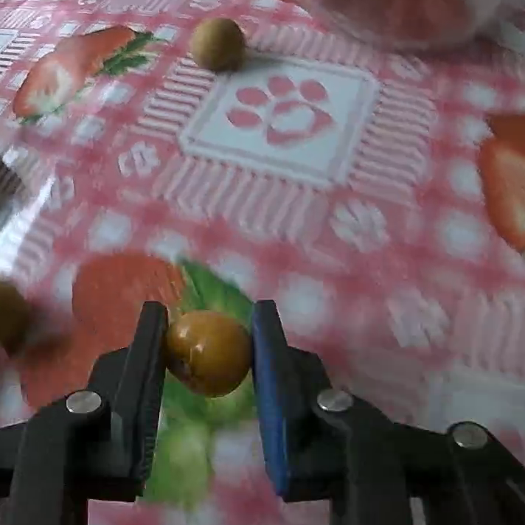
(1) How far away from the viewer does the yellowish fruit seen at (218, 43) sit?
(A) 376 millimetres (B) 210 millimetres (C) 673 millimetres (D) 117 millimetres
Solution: B
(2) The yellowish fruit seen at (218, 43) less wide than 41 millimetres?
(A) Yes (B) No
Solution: A
